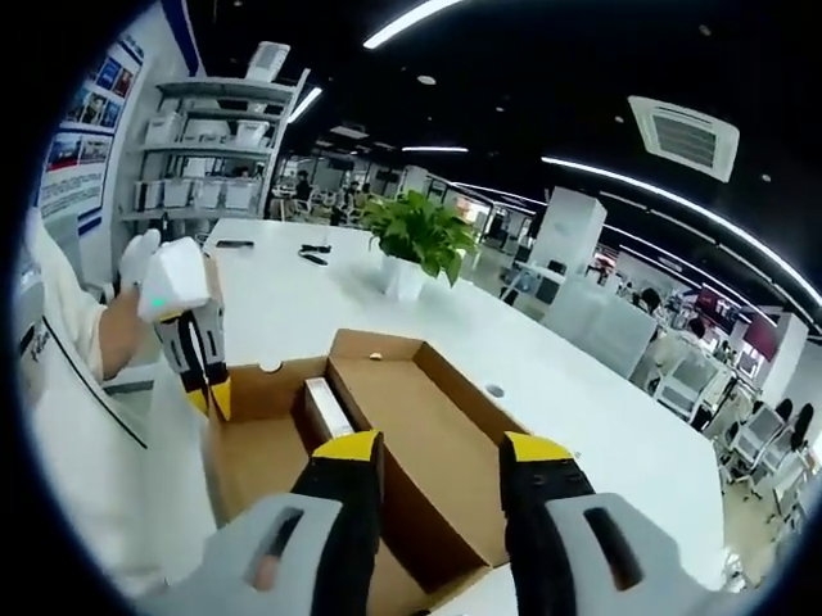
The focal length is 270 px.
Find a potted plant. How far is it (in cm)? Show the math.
Location: (424, 238)
Endpoints: (383, 252), (467, 223)
Apparent size = √((467 − 383)² + (252 − 223)²) = 89 px
Real size ≈ 25.9 cm
Distance from the camera = focal length × real size ÷ apparent size = 270 × 25.9 ÷ 89 = 78.6 cm
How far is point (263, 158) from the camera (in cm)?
175.3
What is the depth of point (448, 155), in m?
4.885
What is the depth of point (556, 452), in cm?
8.4
